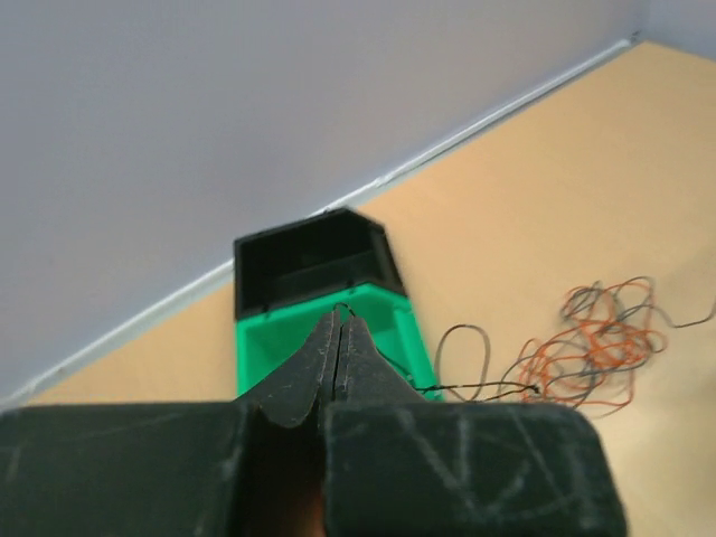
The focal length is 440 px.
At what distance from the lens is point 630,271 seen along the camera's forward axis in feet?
1.56

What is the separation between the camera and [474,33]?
58.3cm

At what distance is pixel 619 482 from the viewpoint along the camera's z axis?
14.19 inches

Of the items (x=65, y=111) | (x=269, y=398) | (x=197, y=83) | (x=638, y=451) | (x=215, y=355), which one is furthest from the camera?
(x=215, y=355)

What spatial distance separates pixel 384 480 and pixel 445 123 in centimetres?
68.8

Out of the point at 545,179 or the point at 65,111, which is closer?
the point at 65,111

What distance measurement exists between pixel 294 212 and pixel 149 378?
0.932 ft

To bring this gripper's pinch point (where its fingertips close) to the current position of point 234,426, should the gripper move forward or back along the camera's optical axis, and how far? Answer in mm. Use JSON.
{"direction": "back", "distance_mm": 113}

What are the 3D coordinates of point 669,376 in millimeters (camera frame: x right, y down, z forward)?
(287, 95, 403)

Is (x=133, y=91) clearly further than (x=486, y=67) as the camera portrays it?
No

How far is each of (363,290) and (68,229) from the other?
32.7 centimetres

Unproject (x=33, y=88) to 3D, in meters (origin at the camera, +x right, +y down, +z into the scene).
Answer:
(-0.286, -0.162, 0.378)

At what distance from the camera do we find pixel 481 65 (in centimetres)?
62.7

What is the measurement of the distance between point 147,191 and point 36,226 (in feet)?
0.37

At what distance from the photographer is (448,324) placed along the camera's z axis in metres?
0.48

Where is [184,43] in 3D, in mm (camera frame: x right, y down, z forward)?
(-170, -222, 416)

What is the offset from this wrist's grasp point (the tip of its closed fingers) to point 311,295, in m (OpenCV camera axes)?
(-0.044, 0.005, 0.290)

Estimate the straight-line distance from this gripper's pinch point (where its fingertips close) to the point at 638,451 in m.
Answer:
0.36

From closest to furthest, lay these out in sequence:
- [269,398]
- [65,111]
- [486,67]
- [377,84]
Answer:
[269,398]
[65,111]
[377,84]
[486,67]

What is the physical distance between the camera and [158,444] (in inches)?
1.29

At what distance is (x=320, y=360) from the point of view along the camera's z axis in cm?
10.1

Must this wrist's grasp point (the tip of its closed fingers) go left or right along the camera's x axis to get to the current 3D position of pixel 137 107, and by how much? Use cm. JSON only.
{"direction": "left", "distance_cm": 21.6}

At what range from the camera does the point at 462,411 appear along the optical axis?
0.113 ft

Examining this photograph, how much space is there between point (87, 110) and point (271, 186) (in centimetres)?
21.9

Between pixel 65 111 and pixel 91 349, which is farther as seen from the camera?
pixel 91 349

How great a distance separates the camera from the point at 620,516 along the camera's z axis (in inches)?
1.21

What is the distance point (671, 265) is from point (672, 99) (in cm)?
31.9
